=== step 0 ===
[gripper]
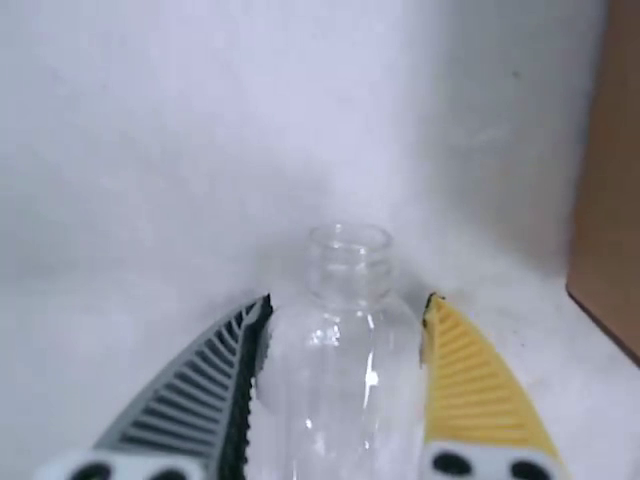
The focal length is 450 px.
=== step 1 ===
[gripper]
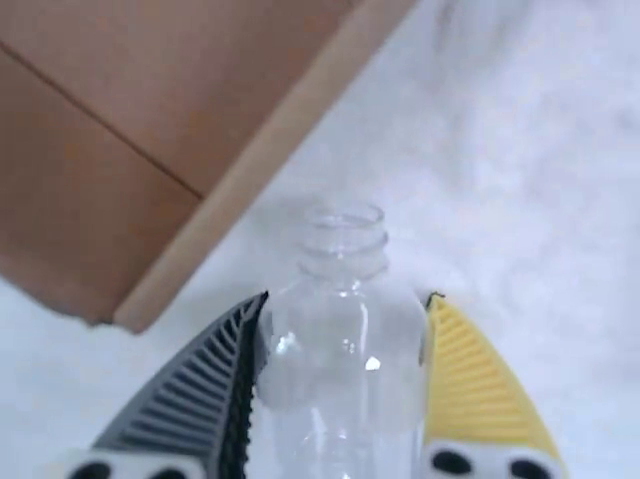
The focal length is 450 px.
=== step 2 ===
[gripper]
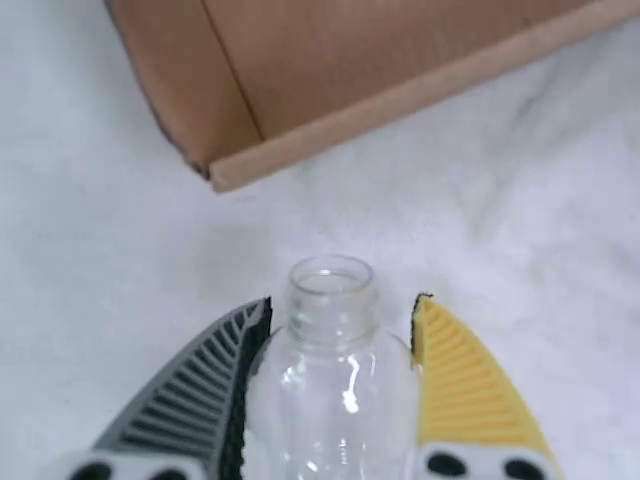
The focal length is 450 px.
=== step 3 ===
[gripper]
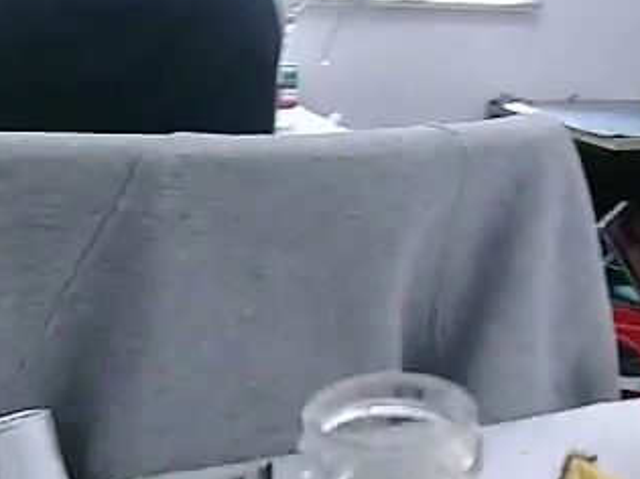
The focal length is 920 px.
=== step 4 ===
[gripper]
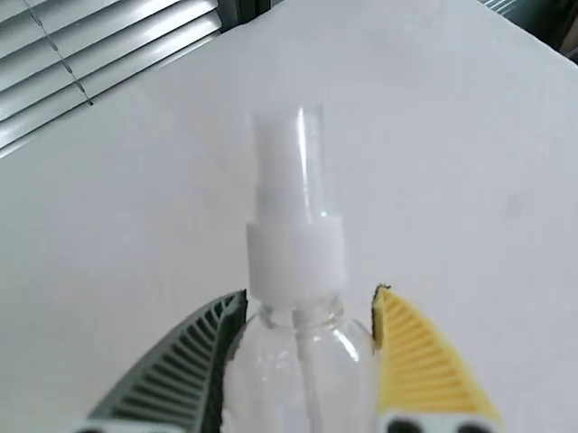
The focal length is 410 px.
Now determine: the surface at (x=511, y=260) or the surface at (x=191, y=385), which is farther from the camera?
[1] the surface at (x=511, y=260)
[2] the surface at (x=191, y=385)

1

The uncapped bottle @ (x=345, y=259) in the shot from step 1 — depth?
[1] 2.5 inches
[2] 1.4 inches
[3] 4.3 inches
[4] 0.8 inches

3

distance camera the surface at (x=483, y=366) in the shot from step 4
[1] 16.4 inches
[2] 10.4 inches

2

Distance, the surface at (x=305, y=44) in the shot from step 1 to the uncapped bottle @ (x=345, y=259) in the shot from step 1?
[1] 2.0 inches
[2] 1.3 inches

1

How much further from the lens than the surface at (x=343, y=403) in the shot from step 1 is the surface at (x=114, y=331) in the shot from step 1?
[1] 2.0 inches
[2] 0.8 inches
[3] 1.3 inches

3

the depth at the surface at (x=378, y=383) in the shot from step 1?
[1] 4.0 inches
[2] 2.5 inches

1

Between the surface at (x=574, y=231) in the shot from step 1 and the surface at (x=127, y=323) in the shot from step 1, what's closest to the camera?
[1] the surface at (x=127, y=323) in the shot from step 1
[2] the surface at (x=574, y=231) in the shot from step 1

1

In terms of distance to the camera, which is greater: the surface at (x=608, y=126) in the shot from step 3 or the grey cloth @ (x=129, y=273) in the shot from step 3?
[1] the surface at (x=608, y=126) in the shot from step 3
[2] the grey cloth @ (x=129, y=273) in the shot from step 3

1

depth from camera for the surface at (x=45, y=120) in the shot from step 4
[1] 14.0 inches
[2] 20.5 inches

1

